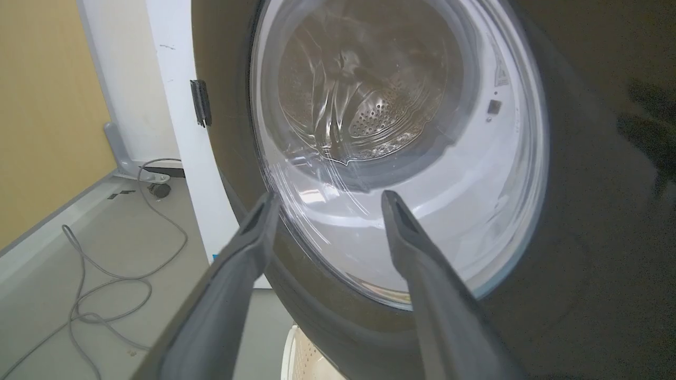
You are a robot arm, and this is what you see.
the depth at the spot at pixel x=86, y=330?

roughly 0.536 meters

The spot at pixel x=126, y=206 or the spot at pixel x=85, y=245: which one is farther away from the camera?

the spot at pixel x=126, y=206

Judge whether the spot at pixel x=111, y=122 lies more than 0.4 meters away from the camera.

yep

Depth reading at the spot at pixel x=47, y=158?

roughly 0.699 meters

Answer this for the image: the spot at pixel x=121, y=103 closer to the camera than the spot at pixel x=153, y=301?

nope

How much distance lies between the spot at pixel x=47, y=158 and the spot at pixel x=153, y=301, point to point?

roughly 0.533 meters

